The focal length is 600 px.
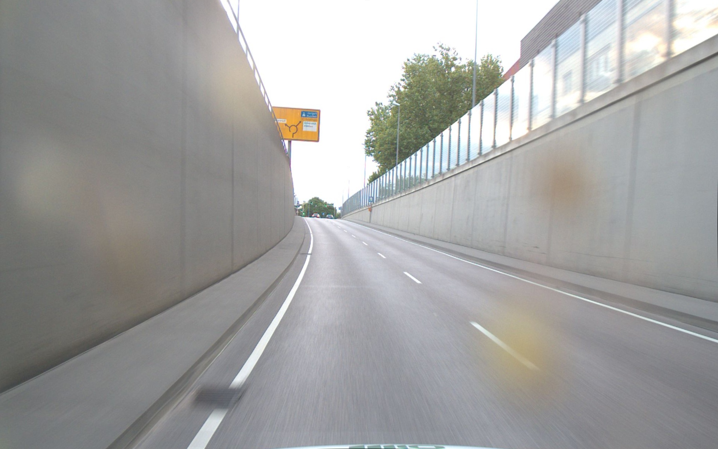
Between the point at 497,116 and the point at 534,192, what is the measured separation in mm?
7533

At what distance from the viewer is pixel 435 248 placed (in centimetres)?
3224

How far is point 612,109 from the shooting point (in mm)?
16311

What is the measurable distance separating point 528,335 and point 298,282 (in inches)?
300

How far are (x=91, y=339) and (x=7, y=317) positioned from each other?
5.31 feet

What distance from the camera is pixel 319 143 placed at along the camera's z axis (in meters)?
44.0

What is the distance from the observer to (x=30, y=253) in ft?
15.8

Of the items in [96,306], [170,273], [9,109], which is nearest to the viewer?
[9,109]

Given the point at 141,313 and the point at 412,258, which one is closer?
the point at 141,313

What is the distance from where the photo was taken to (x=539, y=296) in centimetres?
1363

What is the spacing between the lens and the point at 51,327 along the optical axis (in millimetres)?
5254

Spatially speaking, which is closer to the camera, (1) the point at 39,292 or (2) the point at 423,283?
(1) the point at 39,292

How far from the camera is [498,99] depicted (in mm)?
28211

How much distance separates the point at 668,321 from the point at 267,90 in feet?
55.2

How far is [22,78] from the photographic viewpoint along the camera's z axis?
4.68 metres

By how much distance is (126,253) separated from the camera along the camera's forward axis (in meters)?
6.94

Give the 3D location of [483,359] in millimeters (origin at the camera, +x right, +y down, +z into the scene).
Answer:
(1380, 1539, 7045)

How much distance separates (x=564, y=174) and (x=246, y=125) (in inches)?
394

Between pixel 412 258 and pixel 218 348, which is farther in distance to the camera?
pixel 412 258

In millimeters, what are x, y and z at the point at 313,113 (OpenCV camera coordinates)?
(-3728, -7454, 43999)

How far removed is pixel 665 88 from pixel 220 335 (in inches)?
451

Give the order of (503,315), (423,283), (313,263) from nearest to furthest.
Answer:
(503,315) < (423,283) < (313,263)

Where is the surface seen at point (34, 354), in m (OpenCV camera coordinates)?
(-2.66, 1.03, 4.87)
